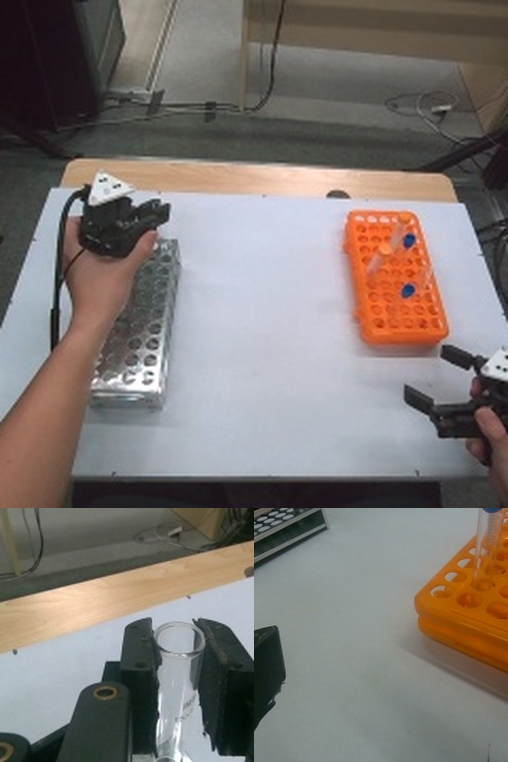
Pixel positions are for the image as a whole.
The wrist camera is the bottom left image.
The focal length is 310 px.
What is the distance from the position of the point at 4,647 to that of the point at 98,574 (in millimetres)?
1288

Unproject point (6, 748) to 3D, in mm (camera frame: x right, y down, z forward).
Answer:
(-23, 22, 61)

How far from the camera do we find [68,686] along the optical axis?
0.881 ft

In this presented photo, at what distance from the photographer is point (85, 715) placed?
0.07 m

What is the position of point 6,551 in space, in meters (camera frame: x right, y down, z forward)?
(-0.644, -0.447, 1.714)

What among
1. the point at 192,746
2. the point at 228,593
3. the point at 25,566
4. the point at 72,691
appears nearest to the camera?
the point at 192,746

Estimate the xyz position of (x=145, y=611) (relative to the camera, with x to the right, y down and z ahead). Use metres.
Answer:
(0.021, -0.025, 0.344)

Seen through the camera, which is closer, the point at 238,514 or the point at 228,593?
the point at 228,593

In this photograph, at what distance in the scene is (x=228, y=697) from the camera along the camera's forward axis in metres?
0.08

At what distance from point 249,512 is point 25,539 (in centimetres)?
119.3

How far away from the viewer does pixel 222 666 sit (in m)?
0.08

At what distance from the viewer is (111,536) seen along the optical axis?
1852mm

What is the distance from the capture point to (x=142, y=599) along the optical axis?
1.281 ft

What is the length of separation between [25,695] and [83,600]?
0.16m

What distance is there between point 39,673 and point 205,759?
0.16 m

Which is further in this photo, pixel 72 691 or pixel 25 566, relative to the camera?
pixel 25 566

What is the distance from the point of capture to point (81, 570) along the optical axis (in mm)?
1595

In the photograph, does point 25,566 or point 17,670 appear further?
point 25,566

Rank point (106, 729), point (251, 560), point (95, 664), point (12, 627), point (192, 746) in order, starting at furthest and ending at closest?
point (251, 560) > point (12, 627) > point (95, 664) > point (192, 746) > point (106, 729)

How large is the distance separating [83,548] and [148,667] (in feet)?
5.74

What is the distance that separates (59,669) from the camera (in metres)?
0.28

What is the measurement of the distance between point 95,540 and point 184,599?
5.088 ft

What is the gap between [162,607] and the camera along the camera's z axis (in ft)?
1.15
